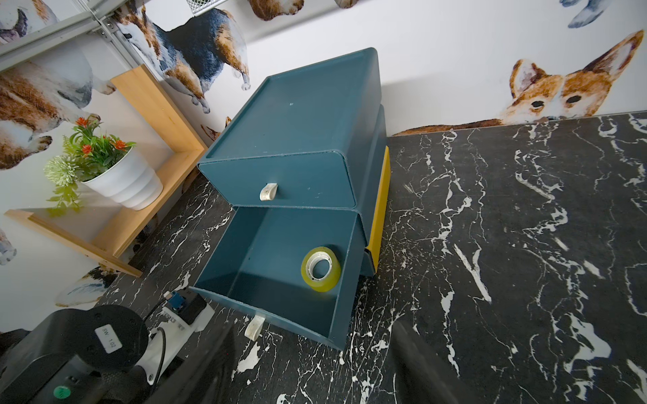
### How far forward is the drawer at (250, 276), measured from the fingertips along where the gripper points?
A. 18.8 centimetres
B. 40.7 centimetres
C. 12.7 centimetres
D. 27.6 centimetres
A. 18.8 centimetres

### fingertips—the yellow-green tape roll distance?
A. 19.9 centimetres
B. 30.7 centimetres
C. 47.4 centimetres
A. 19.9 centimetres

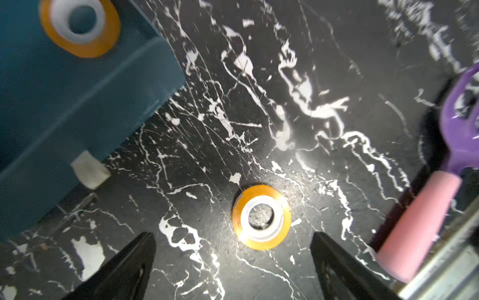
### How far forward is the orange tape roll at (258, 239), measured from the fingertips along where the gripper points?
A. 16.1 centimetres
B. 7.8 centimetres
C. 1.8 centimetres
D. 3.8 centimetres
D. 3.8 centimetres

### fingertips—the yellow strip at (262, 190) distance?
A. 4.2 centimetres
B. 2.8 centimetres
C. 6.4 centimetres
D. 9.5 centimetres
C. 6.4 centimetres

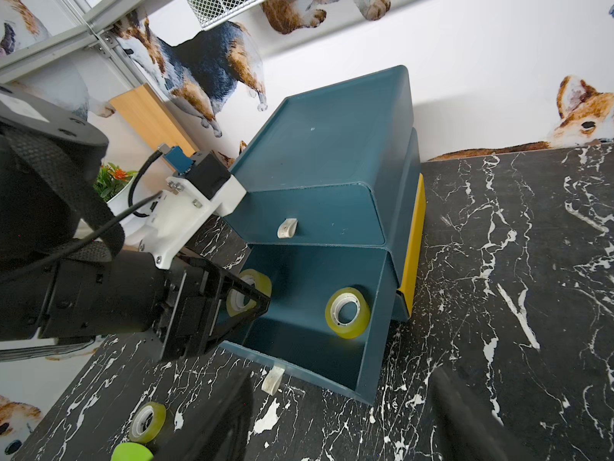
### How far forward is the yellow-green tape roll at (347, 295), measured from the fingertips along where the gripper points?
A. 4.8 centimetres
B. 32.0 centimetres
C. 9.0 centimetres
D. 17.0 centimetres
D. 17.0 centimetres

